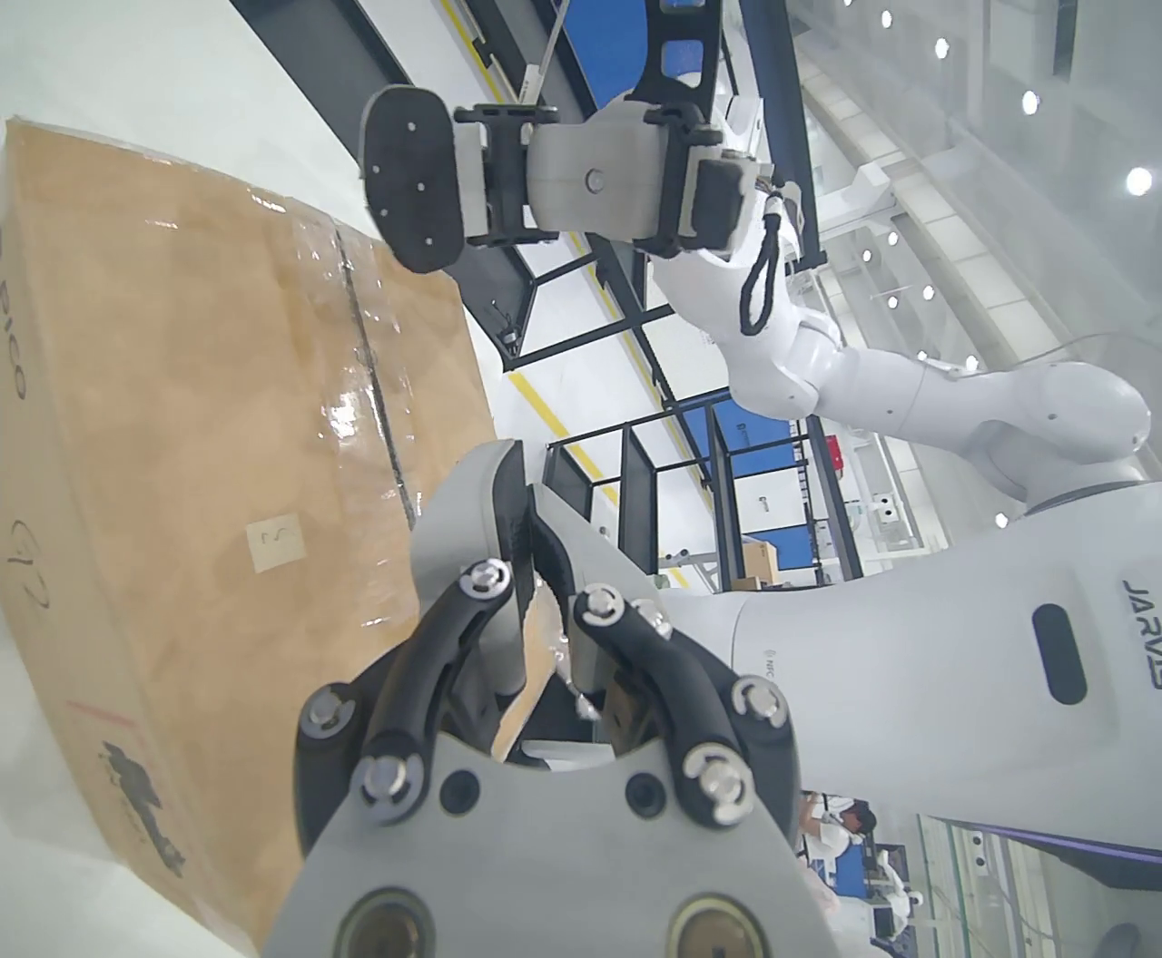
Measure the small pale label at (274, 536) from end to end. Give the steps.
Physical size ≈ 1.8 cm
Edge pixels: (270, 519), (281, 565)
Size in the image = √((281 − 270)² + (565 − 519)²) = 47 px
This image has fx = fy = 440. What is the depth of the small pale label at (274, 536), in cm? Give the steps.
Distance from the camera = focal length × physical size / size in the image = 440 × 1.8 / 47 = 16.9 cm
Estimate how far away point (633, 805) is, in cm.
5.7
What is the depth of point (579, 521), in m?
0.116
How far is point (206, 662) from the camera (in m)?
0.133
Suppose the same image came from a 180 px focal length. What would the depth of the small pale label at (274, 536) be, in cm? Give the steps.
Distance from the camera = focal length × physical size / size in the image = 180 × 1.8 / 47 = 6.9 cm
